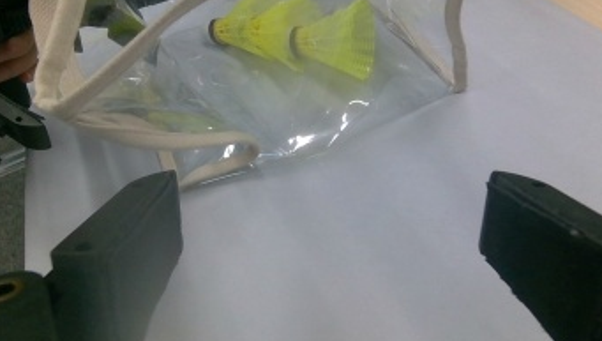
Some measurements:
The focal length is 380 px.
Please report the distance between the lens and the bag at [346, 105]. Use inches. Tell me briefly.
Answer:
The depth at the bag at [346, 105] is 12.3 in.
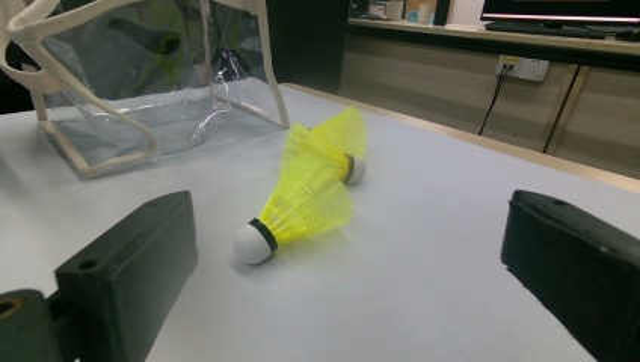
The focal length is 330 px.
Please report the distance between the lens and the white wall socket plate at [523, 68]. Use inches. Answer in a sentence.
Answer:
The depth at the white wall socket plate at [523, 68] is 51.9 in.
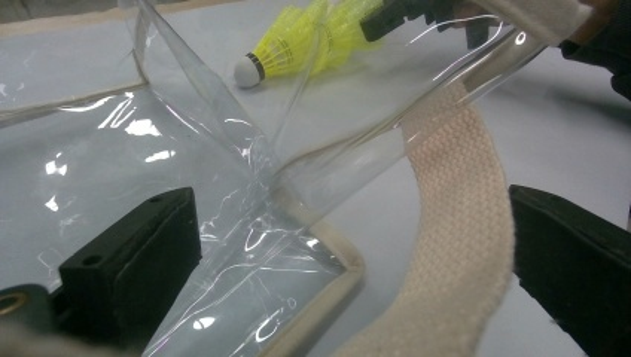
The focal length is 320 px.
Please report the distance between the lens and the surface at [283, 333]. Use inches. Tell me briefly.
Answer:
The depth at the surface at [283, 333] is 5.2 in.
